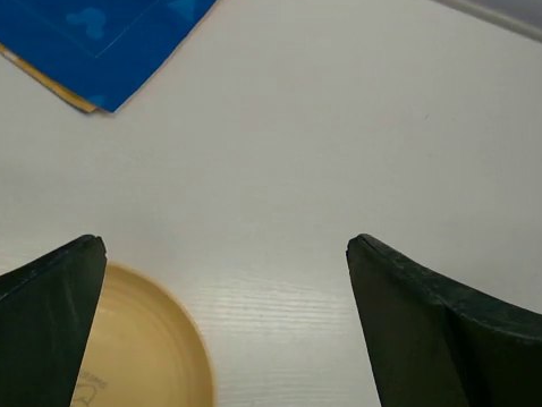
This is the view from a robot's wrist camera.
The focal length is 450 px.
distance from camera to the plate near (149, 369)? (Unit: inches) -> about 12.7 inches
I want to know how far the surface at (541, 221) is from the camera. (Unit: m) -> about 0.571 metres
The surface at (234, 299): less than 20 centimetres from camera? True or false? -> false
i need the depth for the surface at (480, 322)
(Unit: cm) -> about 7.6 centimetres
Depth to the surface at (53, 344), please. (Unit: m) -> about 0.109 metres
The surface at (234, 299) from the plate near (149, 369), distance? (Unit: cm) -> about 8.6 centimetres
